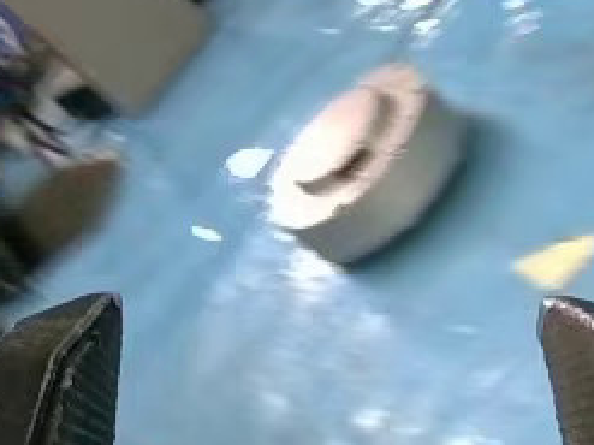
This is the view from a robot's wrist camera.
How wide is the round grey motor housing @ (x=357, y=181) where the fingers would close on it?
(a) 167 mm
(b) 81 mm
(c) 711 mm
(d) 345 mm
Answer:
b
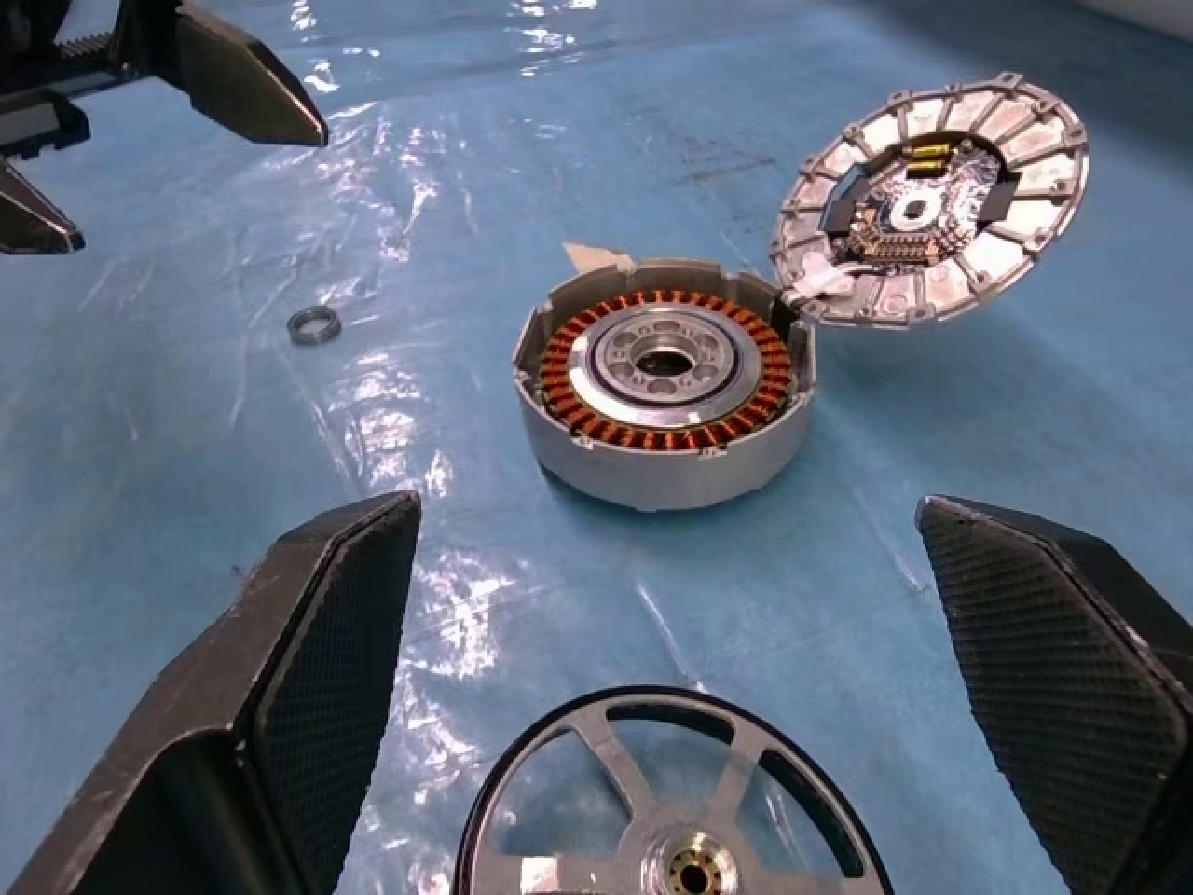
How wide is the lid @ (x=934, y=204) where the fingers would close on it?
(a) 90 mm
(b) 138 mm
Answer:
a
